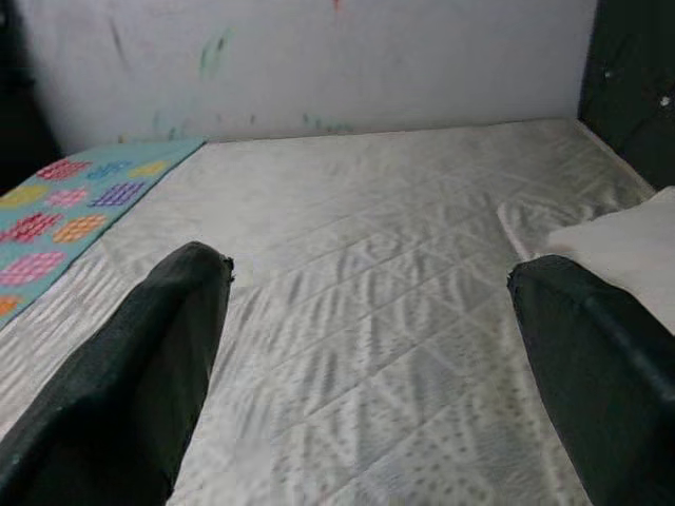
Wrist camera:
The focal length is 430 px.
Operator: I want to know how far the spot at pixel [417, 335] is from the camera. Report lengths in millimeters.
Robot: Roughly 639 millimeters.
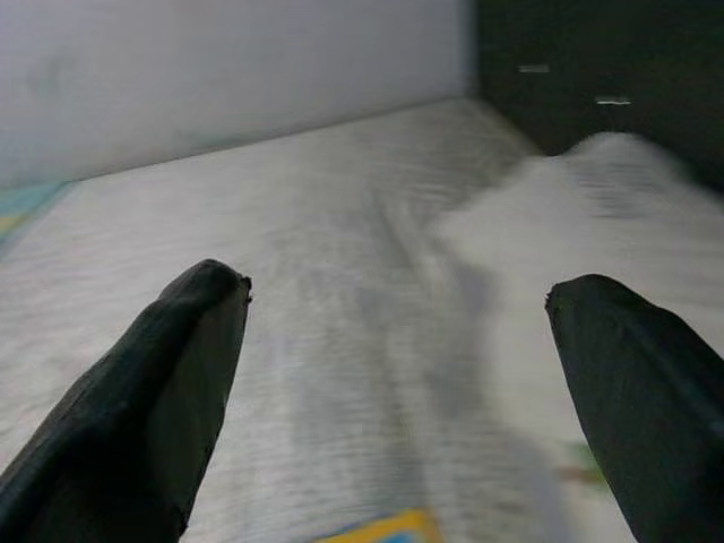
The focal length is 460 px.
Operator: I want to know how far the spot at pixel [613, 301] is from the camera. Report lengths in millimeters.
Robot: Roughly 82 millimeters.
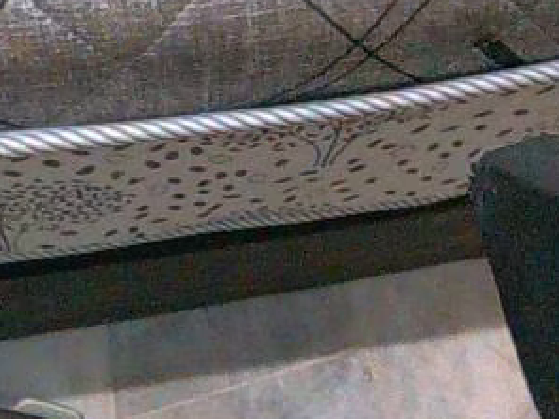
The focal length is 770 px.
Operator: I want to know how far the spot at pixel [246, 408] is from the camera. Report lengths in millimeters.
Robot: Roughly 589 millimeters.
